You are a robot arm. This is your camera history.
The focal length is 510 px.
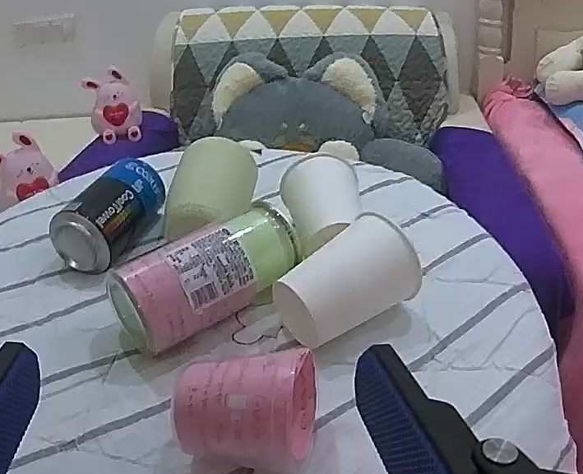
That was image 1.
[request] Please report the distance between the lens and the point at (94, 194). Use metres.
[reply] 0.41m.
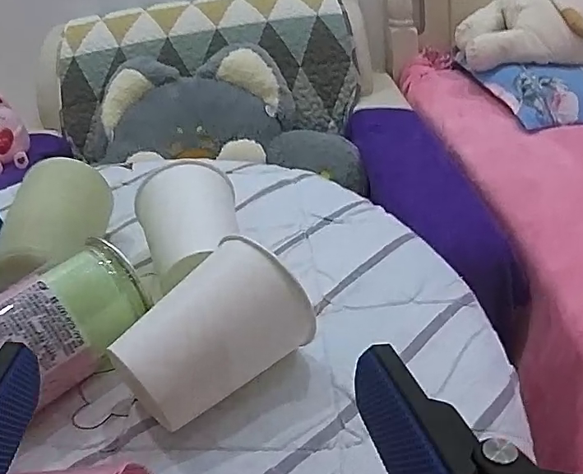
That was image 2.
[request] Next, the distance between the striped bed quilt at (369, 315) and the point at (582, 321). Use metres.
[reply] 0.34m.
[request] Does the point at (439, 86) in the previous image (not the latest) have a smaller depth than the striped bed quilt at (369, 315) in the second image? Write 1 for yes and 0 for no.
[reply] 0
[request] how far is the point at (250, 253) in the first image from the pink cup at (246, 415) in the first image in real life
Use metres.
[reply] 0.14m.
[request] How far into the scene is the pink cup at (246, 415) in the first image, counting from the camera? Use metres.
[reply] 0.23m.
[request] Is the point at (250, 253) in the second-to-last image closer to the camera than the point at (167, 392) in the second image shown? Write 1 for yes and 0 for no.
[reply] 0
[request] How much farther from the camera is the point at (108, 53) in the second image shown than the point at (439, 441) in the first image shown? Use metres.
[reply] 0.91m.
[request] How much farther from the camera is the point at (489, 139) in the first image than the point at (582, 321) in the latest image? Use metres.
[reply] 0.51m.
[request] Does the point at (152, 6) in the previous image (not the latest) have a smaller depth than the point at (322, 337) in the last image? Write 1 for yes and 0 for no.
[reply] 0
